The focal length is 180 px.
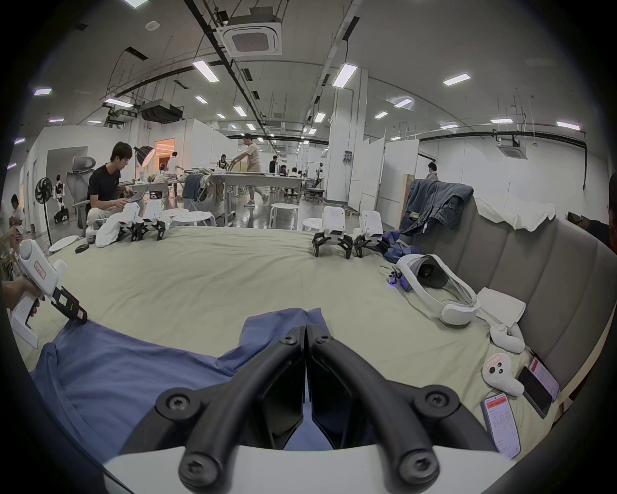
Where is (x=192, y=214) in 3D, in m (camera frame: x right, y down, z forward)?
(-0.914, -0.260, 1.236)

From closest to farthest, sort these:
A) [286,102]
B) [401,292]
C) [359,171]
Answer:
[401,292] → [359,171] → [286,102]

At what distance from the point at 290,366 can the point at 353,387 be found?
32 millimetres

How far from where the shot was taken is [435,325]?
1.132ft

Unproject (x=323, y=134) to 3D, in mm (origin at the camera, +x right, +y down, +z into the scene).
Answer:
(591, -4468, 6374)

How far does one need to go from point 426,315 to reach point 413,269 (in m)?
0.14

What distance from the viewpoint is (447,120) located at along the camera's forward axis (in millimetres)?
5058

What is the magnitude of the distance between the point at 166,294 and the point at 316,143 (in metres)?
7.24

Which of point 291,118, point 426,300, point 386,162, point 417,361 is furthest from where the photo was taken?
point 291,118

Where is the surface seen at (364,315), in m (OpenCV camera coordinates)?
(0.128, 0.155, 0.386)

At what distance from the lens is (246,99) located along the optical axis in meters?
4.85

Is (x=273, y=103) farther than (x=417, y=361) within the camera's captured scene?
Yes

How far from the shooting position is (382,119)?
578.9cm

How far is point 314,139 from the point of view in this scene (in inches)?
250.03

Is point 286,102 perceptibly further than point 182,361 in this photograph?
Yes

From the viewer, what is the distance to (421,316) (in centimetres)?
37.8

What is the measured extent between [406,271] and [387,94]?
7.66 metres

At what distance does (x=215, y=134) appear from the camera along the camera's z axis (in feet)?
19.26

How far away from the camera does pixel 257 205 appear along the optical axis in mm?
4631

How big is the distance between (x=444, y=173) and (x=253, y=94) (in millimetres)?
8477

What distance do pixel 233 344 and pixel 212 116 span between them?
8.72 meters

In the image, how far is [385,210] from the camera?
11.345 feet

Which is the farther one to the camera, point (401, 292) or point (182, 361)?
point (401, 292)
